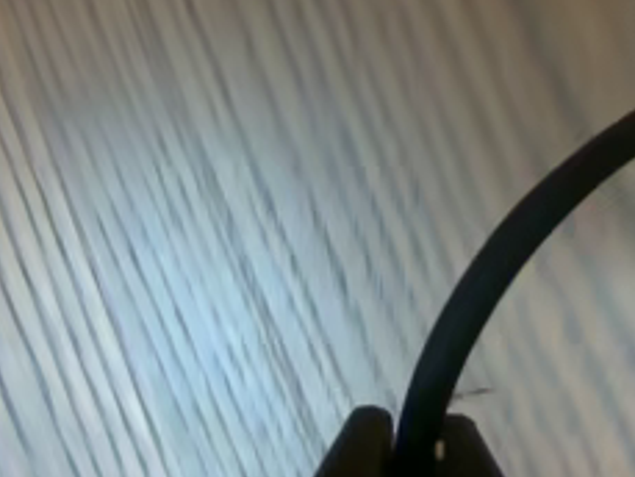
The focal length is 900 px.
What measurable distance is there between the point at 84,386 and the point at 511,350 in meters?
0.099

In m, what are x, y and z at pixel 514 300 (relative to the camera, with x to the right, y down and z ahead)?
(0.039, 0.012, 0.178)

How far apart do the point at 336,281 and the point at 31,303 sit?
0.074m

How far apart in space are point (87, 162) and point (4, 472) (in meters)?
0.083

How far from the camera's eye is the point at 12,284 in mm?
217

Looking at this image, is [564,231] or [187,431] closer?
[564,231]

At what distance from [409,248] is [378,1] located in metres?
0.049

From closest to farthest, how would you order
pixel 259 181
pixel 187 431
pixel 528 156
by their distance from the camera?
pixel 528 156 < pixel 259 181 < pixel 187 431

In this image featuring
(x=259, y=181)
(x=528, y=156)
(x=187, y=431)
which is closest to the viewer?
(x=528, y=156)

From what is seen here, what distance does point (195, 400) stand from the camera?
0.688 feet

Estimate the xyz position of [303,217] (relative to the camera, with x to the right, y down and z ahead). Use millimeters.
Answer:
(-2, -5, 188)

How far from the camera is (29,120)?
0.202 m

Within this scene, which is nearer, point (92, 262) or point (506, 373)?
point (506, 373)

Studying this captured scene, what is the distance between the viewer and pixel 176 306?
0.204 metres

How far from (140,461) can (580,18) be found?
0.461ft

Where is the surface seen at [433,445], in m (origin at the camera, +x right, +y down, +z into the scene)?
(0.011, 0.019, 0.084)

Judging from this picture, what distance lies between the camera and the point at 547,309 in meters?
0.177

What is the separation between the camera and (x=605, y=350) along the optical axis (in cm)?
17.5

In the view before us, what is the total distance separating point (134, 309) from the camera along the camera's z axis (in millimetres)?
208

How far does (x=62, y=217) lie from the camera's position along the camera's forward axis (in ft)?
0.679

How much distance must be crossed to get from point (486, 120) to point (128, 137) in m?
0.077

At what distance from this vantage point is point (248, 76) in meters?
0.183

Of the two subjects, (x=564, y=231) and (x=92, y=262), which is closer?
(x=564, y=231)
